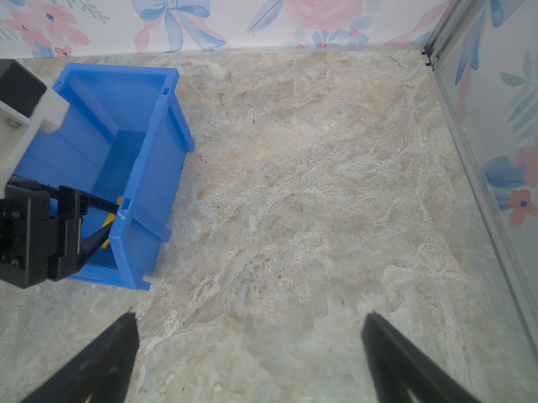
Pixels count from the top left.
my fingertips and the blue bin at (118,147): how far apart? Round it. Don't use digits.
Thirty-nine centimetres
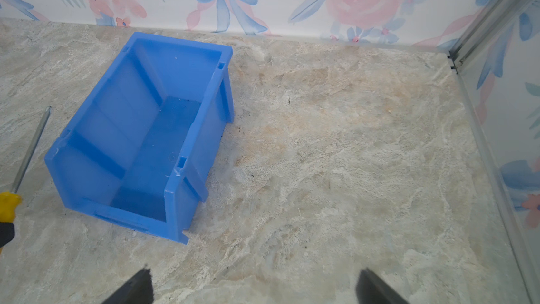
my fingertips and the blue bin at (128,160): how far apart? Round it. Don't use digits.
Thirty-three centimetres
